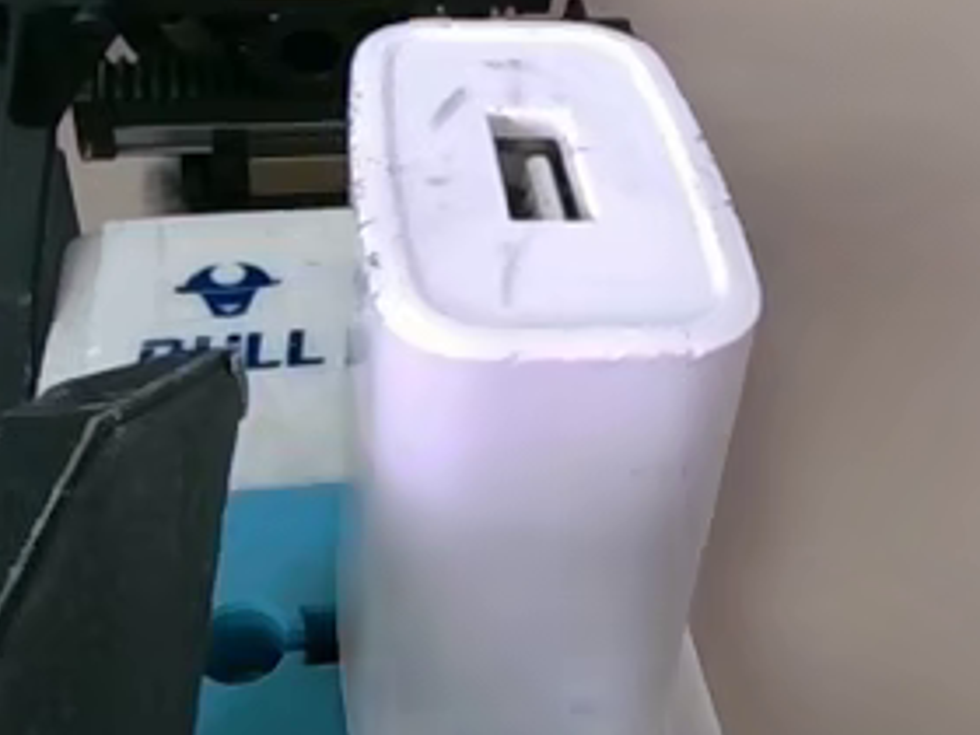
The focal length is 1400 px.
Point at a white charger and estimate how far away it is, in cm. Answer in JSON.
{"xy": [558, 281], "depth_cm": 8.7}
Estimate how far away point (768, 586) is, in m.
0.158
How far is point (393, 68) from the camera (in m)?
0.107
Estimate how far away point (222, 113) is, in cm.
18.5
